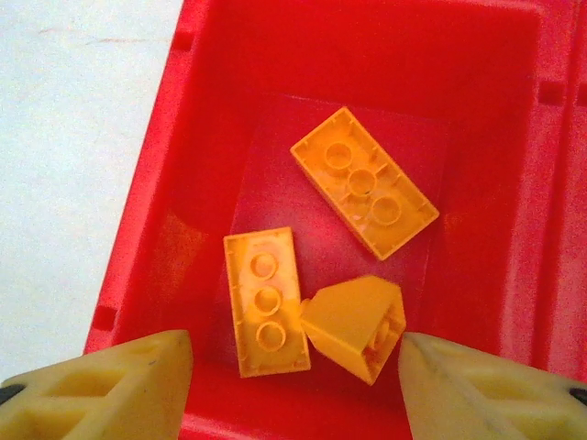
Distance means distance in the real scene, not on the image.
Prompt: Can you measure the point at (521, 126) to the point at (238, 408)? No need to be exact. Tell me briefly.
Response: Straight line: 14 cm.

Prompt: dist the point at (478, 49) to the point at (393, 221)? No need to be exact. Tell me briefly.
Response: Looks like 7 cm.

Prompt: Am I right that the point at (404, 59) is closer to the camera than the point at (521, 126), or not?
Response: no

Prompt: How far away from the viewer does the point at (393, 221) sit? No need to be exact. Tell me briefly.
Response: Approximately 15 cm.

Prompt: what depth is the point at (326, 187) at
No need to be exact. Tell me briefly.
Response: Looks like 15 cm.

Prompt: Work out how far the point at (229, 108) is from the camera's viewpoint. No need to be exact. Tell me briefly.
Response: 15 cm.

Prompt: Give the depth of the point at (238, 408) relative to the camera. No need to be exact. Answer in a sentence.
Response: The depth is 14 cm.

